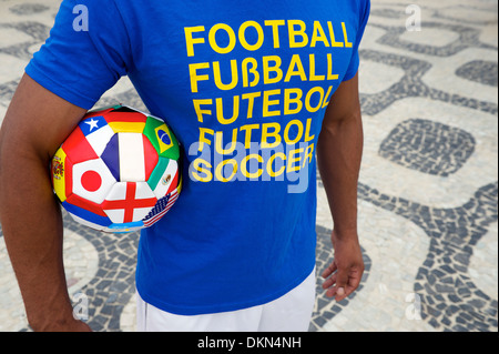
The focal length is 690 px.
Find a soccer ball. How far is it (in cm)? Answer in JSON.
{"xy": [118, 170], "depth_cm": 116.5}
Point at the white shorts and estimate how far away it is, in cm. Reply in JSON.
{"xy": [236, 320], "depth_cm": 133.1}
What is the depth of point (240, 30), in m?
1.109
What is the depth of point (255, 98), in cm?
114.3
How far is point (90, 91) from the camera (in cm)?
107.4
